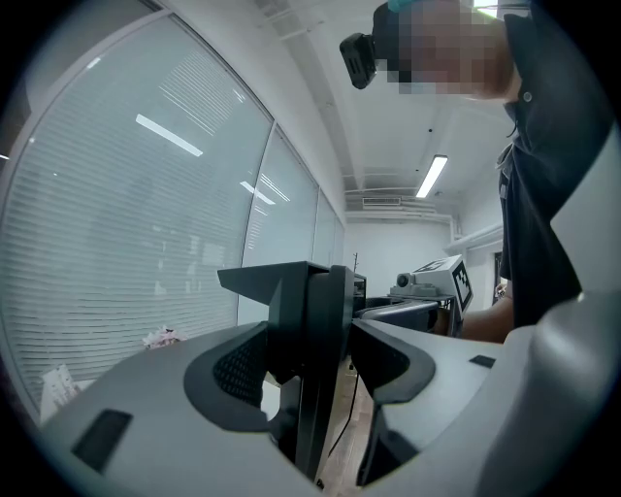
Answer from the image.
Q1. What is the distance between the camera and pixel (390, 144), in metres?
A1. approximately 1.998 m

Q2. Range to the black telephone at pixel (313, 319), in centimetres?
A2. approximately 9.0 cm

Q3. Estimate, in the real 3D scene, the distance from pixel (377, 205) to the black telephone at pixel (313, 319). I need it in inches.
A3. approximately 143.9 in

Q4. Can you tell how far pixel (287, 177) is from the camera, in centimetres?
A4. approximately 121.1 cm

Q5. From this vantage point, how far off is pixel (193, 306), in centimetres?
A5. approximately 55.1 cm

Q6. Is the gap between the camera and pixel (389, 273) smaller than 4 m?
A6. yep

